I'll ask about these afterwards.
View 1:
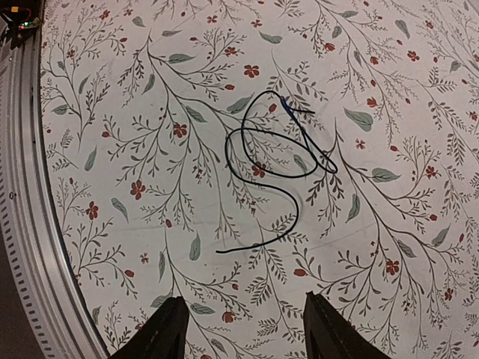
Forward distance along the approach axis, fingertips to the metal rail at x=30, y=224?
5.6 inches
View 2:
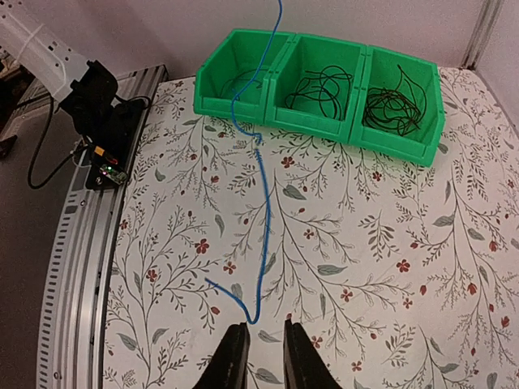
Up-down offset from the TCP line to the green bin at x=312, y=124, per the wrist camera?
Up: 0.6 inches
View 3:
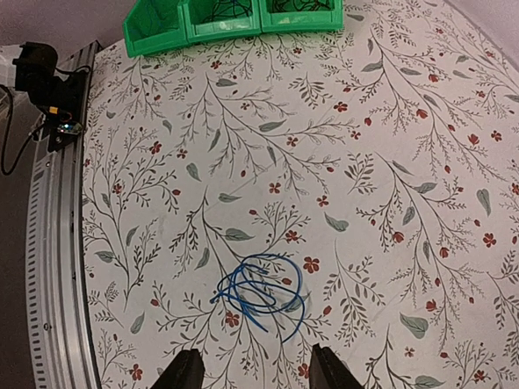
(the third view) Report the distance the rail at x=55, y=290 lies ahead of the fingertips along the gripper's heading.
8.1 inches
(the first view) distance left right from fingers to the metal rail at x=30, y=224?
Left: 10.9 inches
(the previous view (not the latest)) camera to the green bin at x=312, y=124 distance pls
14.3 inches
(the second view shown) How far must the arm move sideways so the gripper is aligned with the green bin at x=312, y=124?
Right: 2.8 inches
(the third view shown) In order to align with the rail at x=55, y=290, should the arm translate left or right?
Left
